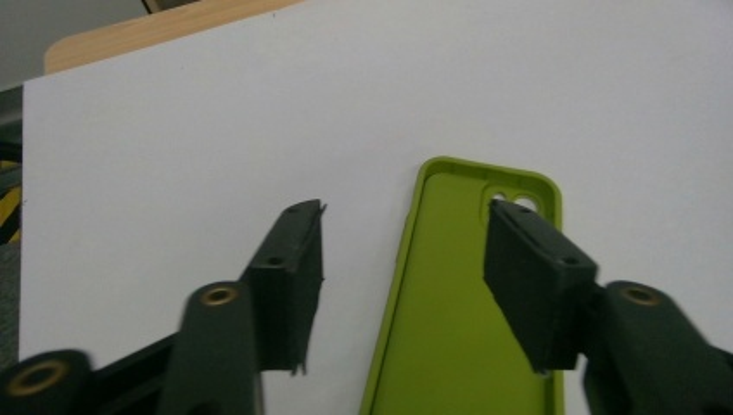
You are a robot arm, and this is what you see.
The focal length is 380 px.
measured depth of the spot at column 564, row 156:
23 cm
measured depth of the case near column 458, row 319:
18 cm
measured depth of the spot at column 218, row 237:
21 cm
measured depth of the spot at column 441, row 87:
27 cm
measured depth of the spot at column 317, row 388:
16 cm
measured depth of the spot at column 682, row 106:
25 cm
